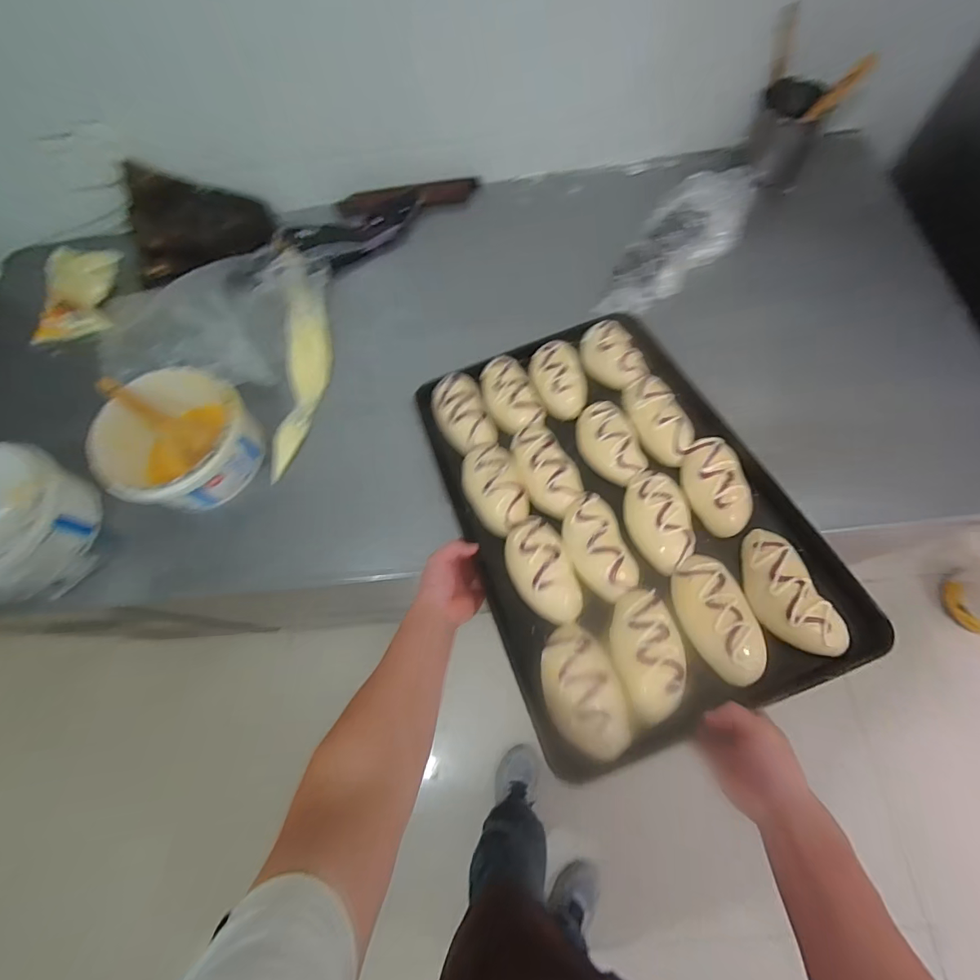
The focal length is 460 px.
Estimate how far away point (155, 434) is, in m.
0.67
